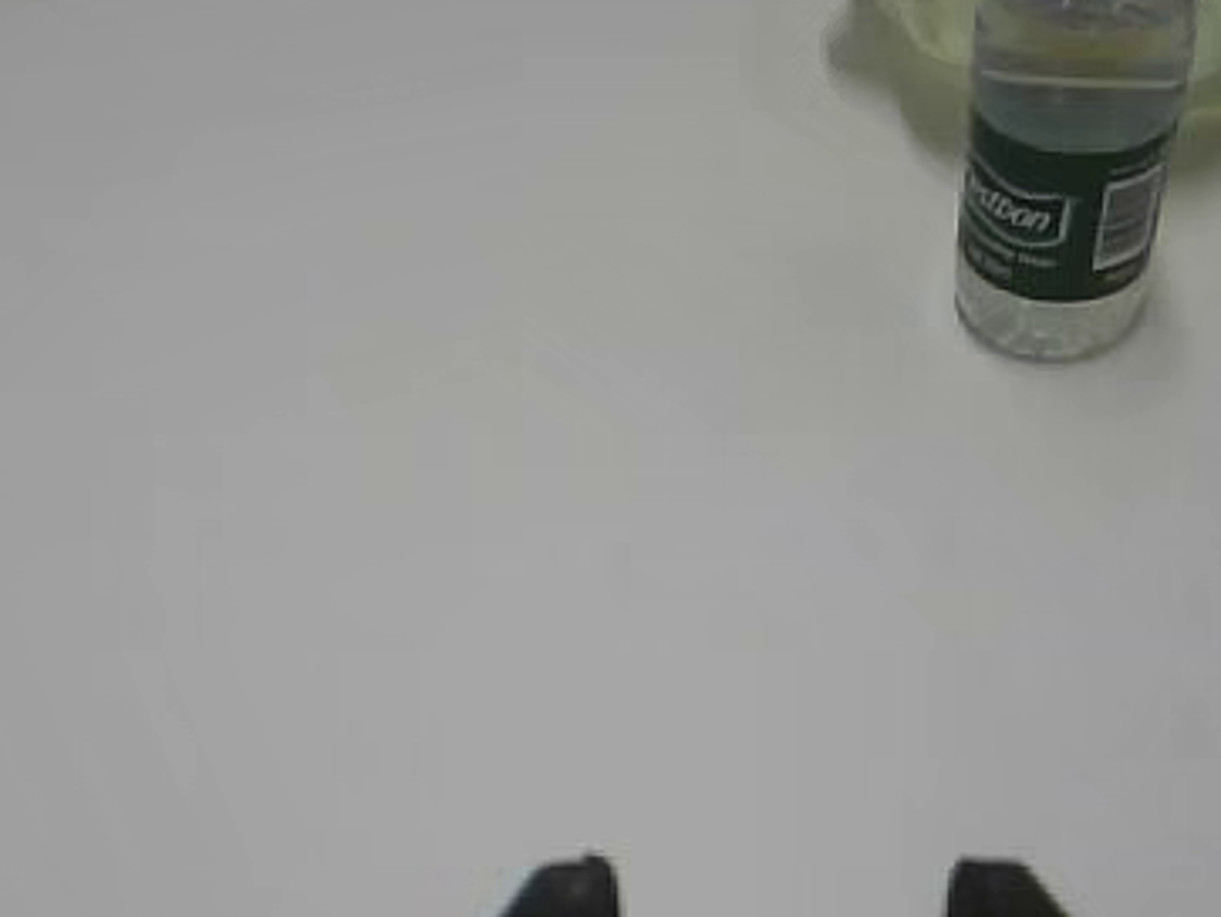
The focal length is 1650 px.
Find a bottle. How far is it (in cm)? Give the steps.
Position in the image: (1087, 5)
Edges: (976, 63), (1185, 81)
Apparent size = sqrt((1185 - 976)^2 + (81 - 63)^2) = 210 px
Real size ≈ 5.5 cm
Depth = focal length * real size / apparent size = 1650 * 5.5 / 210 = 43.2 cm
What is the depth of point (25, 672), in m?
0.43
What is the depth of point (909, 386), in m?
0.50
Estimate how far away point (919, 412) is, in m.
0.49
